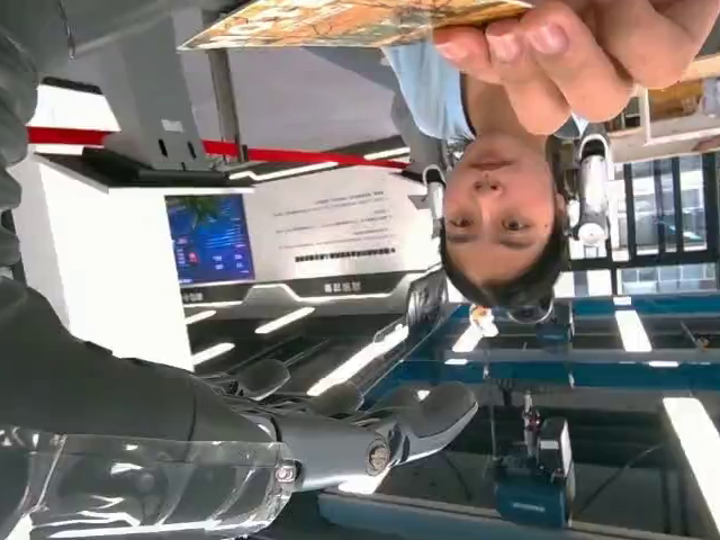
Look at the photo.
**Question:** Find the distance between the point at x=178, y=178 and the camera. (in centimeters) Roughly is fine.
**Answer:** The camera is separated from the point at x=178, y=178 by 135 centimeters.

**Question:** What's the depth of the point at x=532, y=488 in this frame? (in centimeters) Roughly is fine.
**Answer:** The point at x=532, y=488 has a depth from the camera of 194 centimeters.

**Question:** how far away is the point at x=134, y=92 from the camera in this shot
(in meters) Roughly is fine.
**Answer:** The point at x=134, y=92 is at a depth of 1.29 meters.

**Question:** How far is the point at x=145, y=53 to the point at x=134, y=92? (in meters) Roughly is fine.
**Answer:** The point at x=145, y=53 and the point at x=134, y=92 sit about 0.13 meters from each other.

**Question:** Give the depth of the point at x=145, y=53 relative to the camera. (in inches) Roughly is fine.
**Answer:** The point at x=145, y=53 sits 52 inches from the camera.

